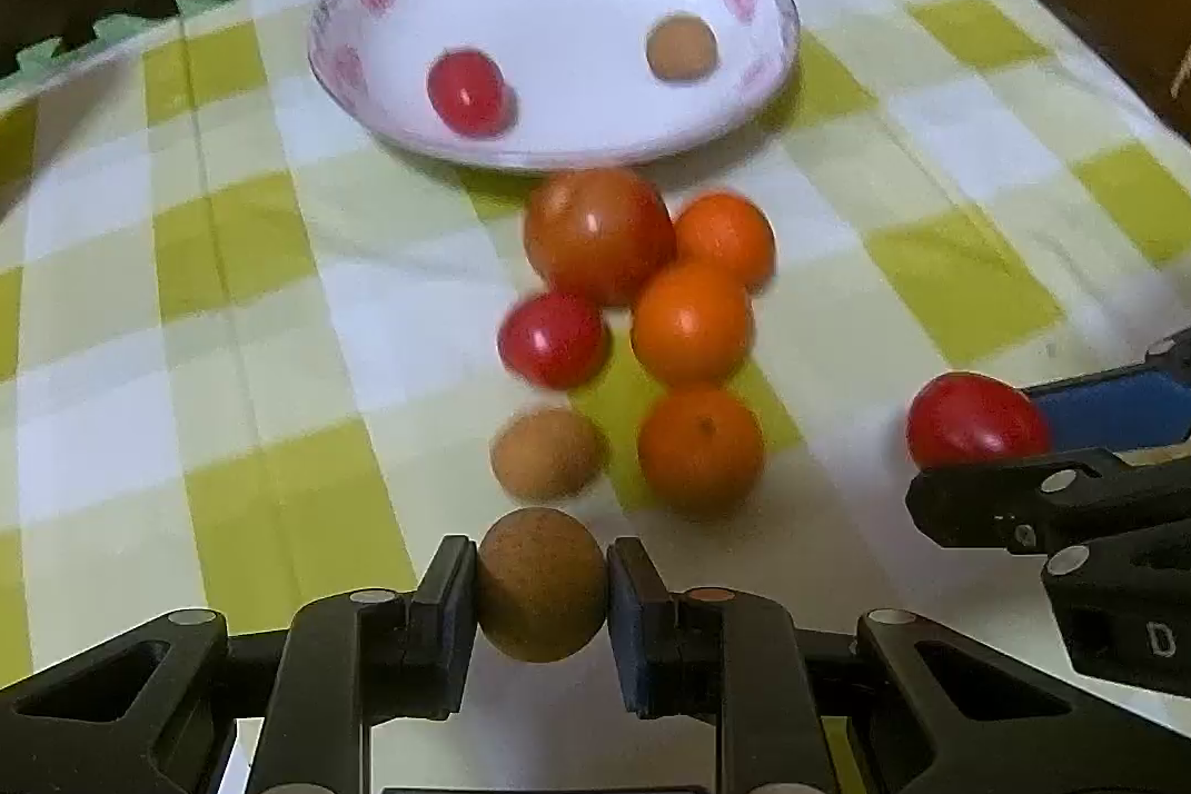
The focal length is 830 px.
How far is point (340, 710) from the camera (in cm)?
7.8
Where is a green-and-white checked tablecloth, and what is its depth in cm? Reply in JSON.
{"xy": [103, 395], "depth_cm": 23.9}
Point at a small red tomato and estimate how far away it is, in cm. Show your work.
Position in the image: (552, 340)
Endpoints: (498, 329), (609, 353)
Size in pixels = sqrt((609 - 498)**2 + (353 - 329)**2) = 114 px
Actual size ~ 3.2 cm
Distance from the camera = focal length * actual size / size in pixels = 830 * 3.2 / 114 = 23.3 cm
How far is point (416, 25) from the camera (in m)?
0.324
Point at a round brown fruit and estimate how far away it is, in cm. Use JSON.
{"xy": [543, 584], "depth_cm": 14.3}
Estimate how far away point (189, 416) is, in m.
0.235
